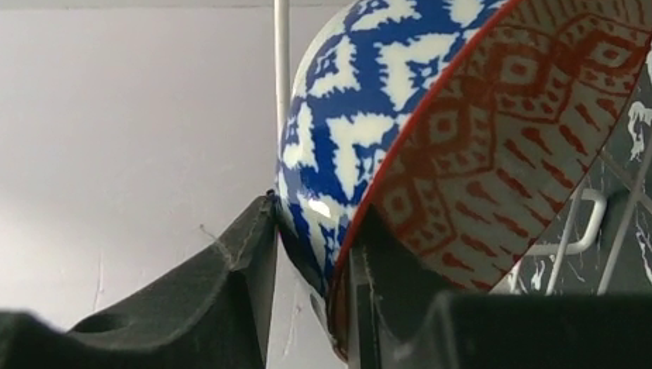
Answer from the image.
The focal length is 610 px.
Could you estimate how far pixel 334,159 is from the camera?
0.114 m.
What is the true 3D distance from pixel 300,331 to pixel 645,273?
0.421 m.
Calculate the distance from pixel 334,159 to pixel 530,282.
0.274 m.
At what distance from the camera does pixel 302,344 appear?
0.617 m.
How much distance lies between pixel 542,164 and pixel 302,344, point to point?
0.476 m.
